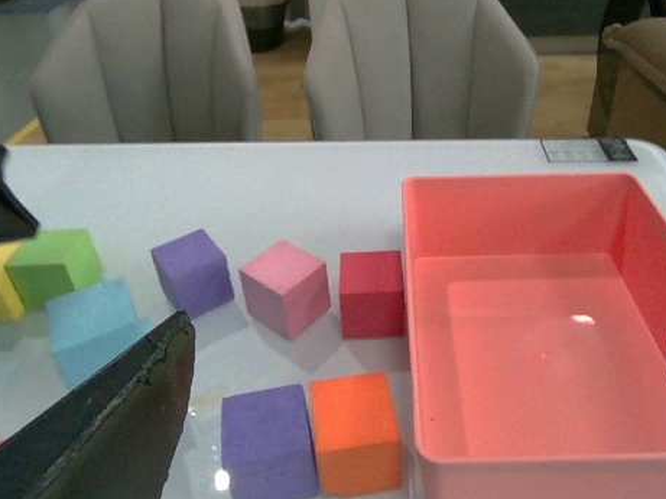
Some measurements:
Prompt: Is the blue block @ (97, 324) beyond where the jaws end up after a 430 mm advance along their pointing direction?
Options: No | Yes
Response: No

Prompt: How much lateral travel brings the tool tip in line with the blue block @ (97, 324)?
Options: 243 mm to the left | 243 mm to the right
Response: 243 mm to the left

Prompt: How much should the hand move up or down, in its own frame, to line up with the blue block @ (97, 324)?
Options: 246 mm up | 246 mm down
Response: 246 mm down

